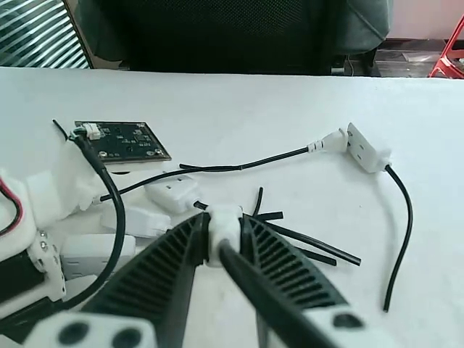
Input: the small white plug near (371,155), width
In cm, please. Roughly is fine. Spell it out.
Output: Three centimetres.
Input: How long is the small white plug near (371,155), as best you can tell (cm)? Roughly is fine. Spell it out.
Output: Five centimetres.
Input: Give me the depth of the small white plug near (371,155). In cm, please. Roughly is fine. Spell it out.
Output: Twenty-nine centimetres.
